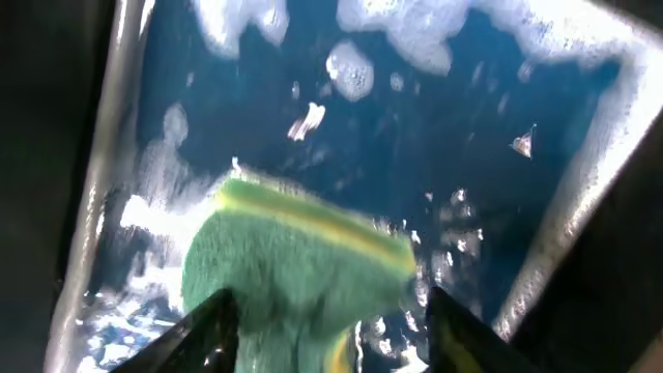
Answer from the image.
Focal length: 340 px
how much to nudge the hand left or right for the basin at <98, 197>
No need to be exact. Answer in a sentence.
The lateral shift required before the jaws line up with the basin at <98, 197> is 3 inches to the left.
if the hand moves 3 inches straight ahead, does it still fall short of the basin at <98, 197>
no
Right or left: which way to slide the gripper toward the green sponge at <291, 263>? Answer in a sentence.
With respect to the fingers, the green sponge at <291, 263> is located on the left.
what is distance of the green sponge at <291, 263> to the camera
No need to be exact. Answer in a sentence.
In this image, the depth of the green sponge at <291, 263> is roughly 4 inches.
